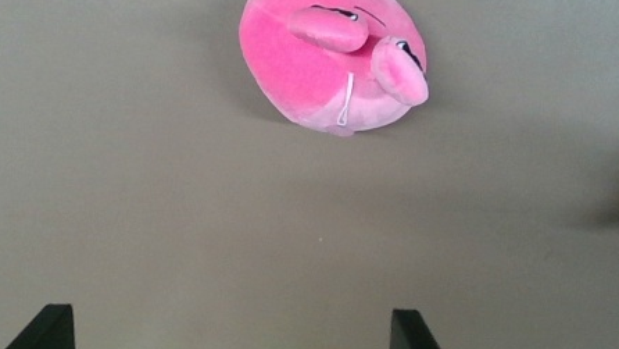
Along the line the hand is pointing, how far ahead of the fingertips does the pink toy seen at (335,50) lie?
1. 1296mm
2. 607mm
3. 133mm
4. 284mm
4
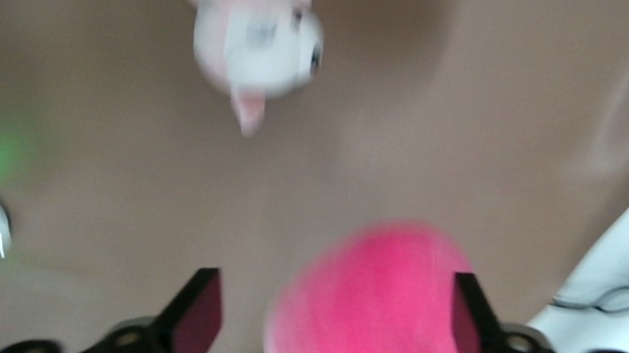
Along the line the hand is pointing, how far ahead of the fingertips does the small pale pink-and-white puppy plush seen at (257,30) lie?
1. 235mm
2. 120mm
1
